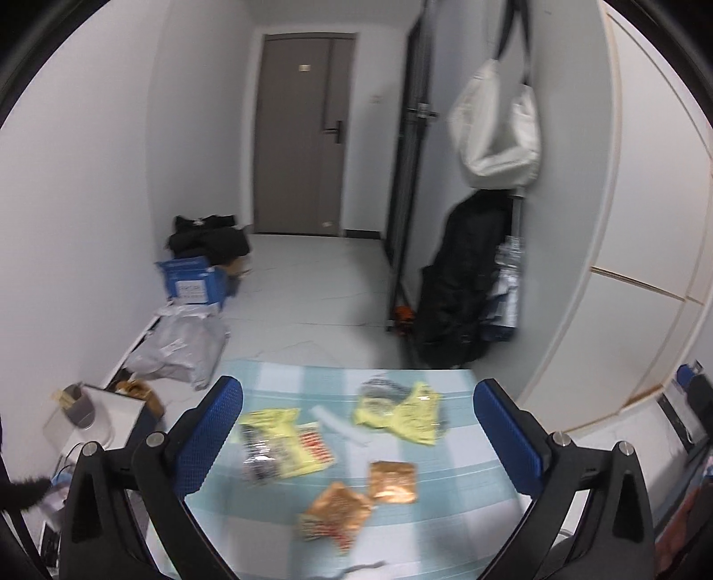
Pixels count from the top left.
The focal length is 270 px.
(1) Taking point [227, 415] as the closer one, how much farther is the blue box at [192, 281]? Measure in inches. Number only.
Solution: 42.5
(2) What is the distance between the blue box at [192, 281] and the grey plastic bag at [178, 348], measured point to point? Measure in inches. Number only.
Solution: 17.4
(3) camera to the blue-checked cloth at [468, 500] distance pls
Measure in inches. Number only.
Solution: 10.7
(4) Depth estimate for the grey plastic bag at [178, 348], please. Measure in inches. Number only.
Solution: 33.5
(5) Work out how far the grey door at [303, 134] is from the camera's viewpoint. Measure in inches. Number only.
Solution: 81.1
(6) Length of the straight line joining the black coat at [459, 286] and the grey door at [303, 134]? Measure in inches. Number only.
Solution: 86.5
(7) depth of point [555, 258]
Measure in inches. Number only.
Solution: 16.4
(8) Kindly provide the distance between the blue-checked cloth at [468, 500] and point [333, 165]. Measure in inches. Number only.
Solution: 97.6
